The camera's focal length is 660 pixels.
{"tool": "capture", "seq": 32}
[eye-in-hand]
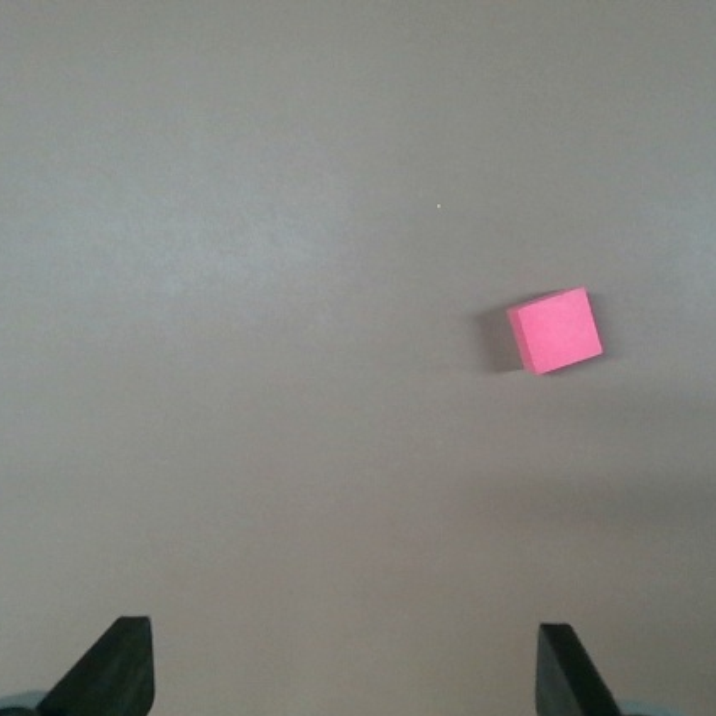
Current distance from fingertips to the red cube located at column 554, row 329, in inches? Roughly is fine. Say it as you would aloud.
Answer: seventeen inches
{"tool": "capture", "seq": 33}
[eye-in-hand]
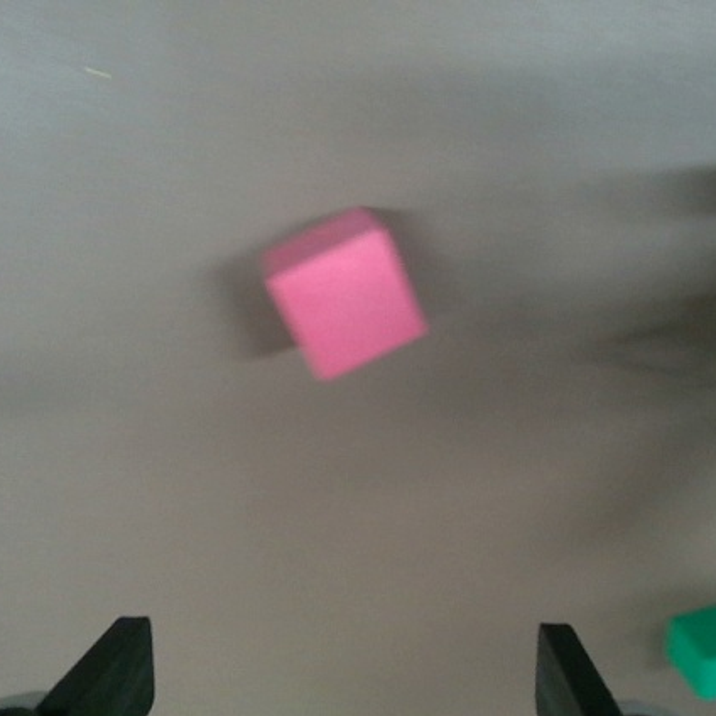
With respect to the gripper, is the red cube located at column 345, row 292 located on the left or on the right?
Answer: left
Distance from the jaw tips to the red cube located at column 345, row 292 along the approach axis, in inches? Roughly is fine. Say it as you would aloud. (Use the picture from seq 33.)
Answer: six inches
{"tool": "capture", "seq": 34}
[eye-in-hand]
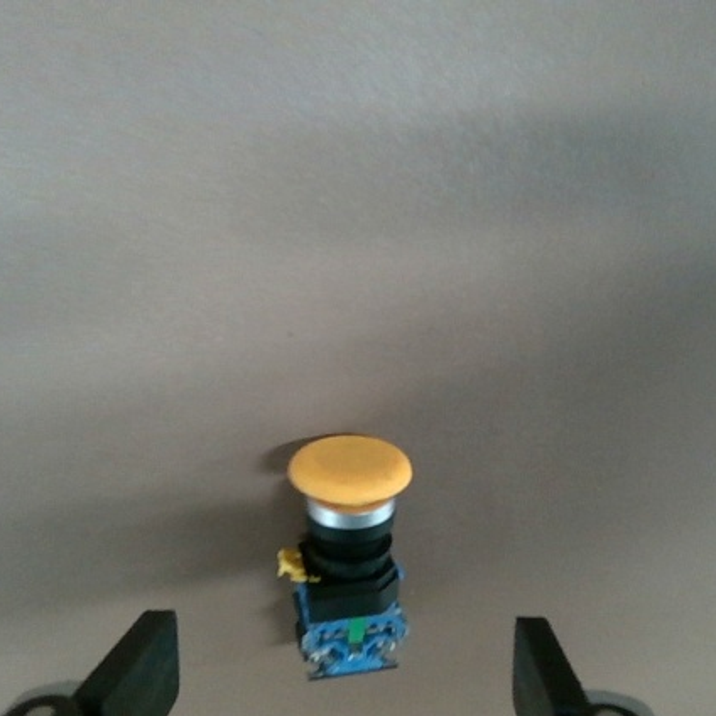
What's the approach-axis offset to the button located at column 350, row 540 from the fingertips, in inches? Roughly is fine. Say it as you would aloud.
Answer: two inches
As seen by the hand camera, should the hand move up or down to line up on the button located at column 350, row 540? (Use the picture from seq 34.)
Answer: up
